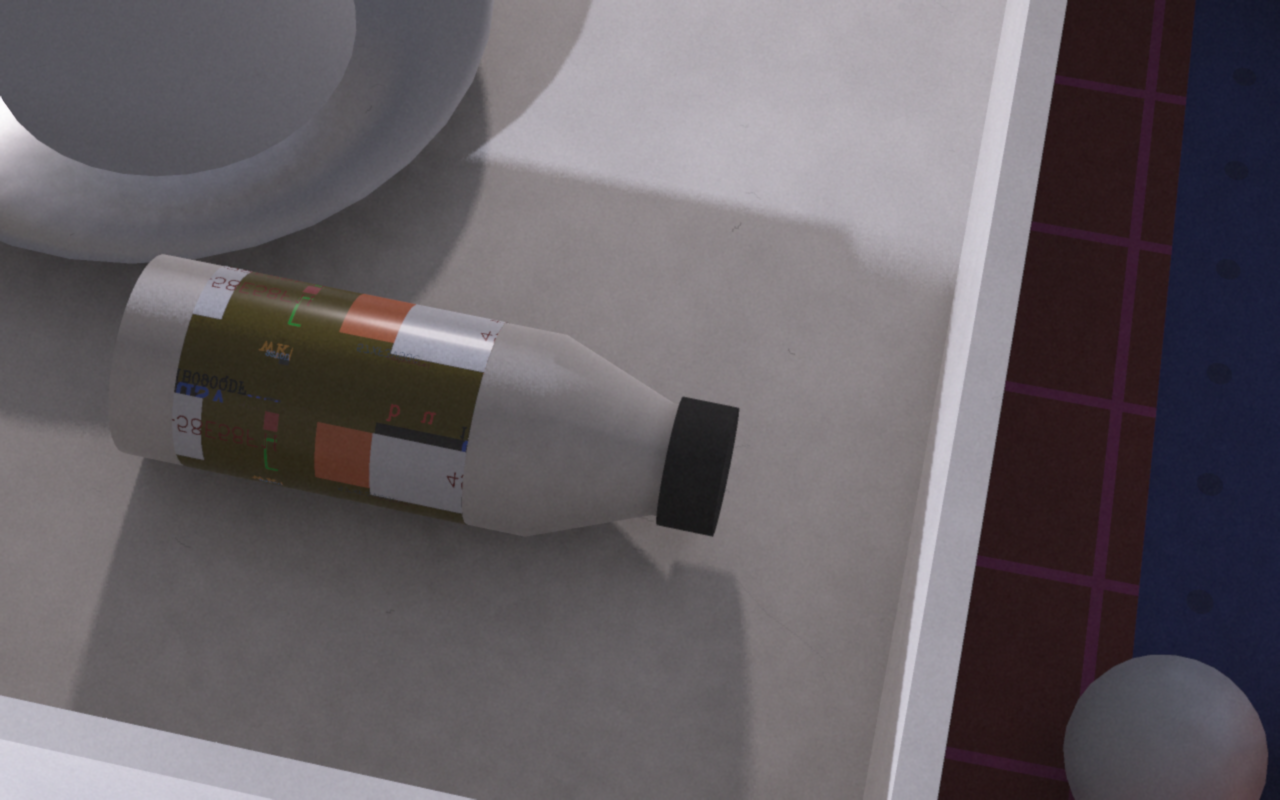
The distance between the camera and point (x=358, y=197) comes out to 22.4 inches.
Along the camera's viewing axis, the ball located at (x=1165, y=735) is 18.8 inches out.
Looking through the camera, the bottle located at (x=404, y=406) is about 20.0 inches away.
Looking through the camera, point (x=539, y=633) is about 20.9 inches away.
From where the picture was taken, point (x=460, y=198) is about 23.4 inches away.
The distance of the ball located at (x=1165, y=735) from the bottle located at (x=404, y=406) is about 7.0 inches.
The range from the camera to point (x=960, y=764) is 20.4 inches.
